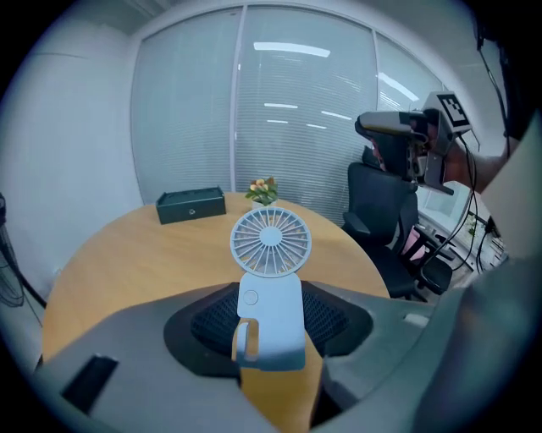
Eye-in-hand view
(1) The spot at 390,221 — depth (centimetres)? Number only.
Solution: 77.8
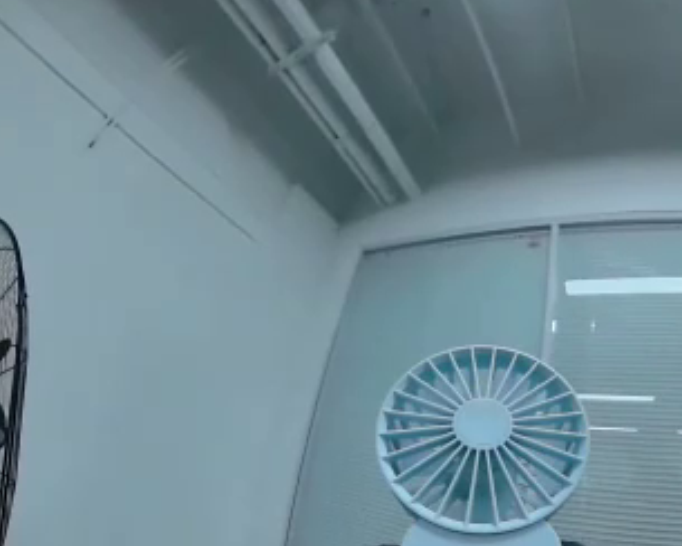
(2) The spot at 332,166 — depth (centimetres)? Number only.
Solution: 249.6
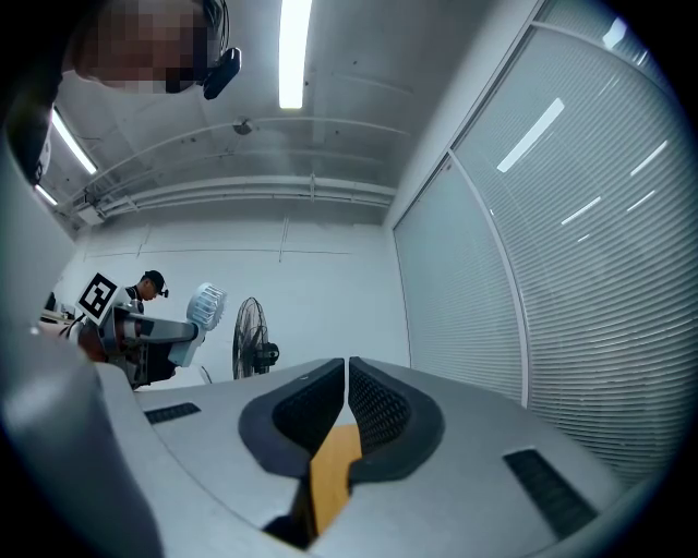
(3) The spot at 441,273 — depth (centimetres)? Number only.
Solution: 118.0
